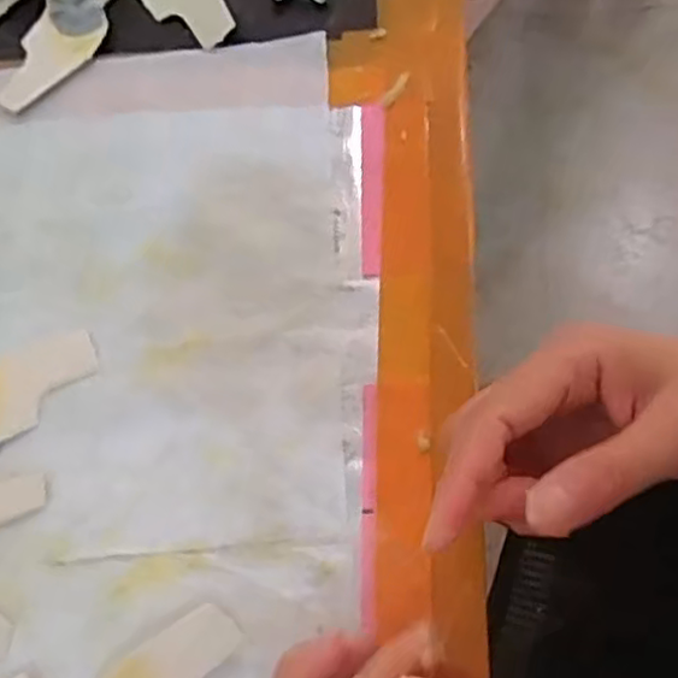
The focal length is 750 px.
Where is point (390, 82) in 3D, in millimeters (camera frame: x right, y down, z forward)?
(31, -125, 396)

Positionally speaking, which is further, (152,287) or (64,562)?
(152,287)

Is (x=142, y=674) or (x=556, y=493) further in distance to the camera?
(x=142, y=674)

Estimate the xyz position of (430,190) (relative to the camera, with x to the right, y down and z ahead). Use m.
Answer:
(0.047, -0.067, 0.360)

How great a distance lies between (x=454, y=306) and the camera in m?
0.34

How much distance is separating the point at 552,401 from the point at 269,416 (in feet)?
0.48

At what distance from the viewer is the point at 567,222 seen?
1.17 meters

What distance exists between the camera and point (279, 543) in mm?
317

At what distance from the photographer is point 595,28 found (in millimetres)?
1354

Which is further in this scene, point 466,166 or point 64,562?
point 466,166

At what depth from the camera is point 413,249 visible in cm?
35.1

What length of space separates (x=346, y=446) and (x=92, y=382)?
4.62 inches

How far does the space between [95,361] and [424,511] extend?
163mm

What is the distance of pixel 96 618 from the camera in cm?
31.8

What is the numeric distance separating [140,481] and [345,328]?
0.11m

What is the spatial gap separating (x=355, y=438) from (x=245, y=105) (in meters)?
0.18

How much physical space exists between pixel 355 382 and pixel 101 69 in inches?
8.55

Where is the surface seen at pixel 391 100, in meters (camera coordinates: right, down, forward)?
(0.031, -0.115, 0.391)

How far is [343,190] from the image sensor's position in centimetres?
37.7

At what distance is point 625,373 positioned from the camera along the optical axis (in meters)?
0.23

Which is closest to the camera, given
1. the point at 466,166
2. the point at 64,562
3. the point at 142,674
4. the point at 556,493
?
the point at 556,493

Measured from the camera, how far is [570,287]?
3.722 ft

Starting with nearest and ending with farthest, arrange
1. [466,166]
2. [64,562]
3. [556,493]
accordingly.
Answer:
[556,493], [64,562], [466,166]
